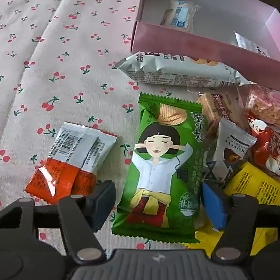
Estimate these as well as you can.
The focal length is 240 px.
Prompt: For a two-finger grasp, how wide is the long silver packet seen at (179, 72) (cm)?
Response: 3.0 centimetres

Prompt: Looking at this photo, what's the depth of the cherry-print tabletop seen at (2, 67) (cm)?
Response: 21.3 centimetres

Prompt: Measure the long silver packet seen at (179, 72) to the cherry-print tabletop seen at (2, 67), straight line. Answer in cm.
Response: 19.4 centimetres

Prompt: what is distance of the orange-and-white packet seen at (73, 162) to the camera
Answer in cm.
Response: 16.4 centimetres

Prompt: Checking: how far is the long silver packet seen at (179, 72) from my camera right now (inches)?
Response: 8.6 inches

